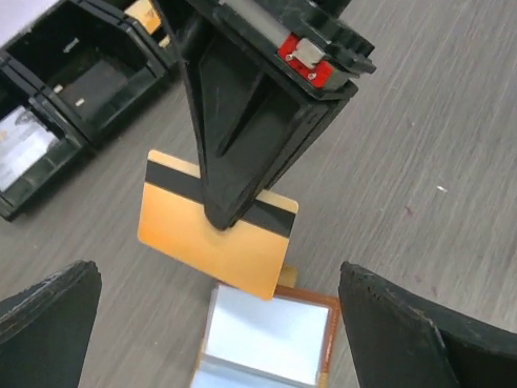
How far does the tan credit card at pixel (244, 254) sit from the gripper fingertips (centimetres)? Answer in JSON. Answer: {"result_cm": 5.8}
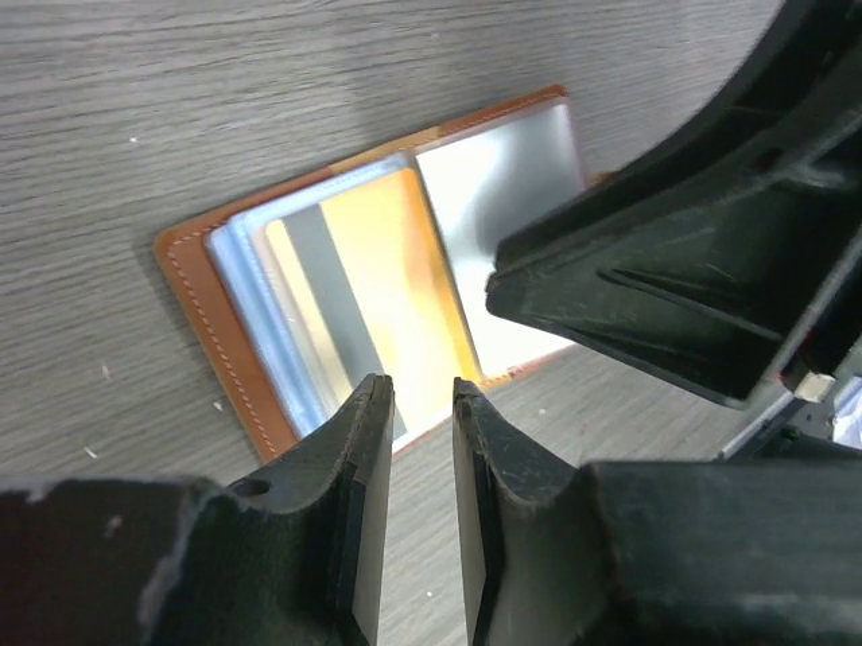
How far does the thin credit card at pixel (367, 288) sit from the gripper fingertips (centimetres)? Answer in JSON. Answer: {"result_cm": 4.4}
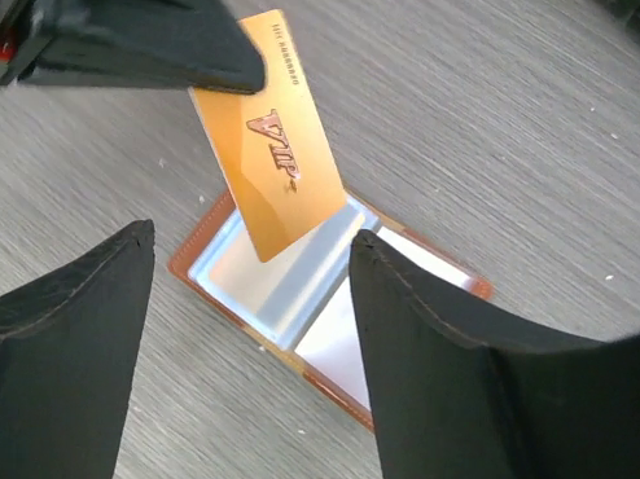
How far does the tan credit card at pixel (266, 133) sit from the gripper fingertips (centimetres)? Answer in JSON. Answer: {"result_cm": 5.2}
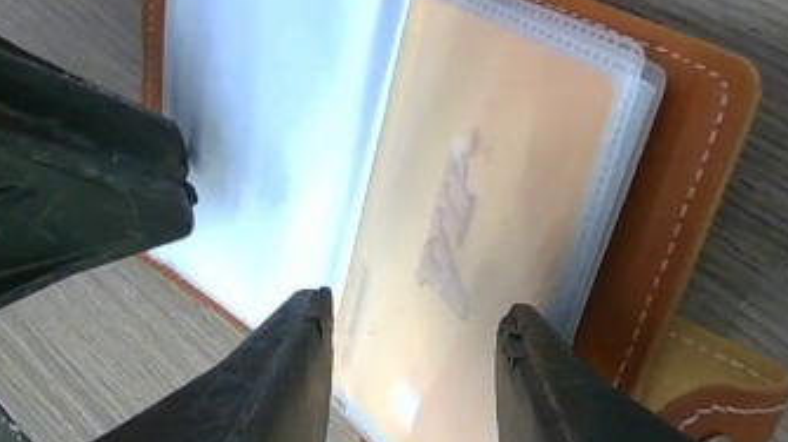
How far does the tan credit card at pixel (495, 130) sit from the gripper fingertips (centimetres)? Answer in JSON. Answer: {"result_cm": 3.5}
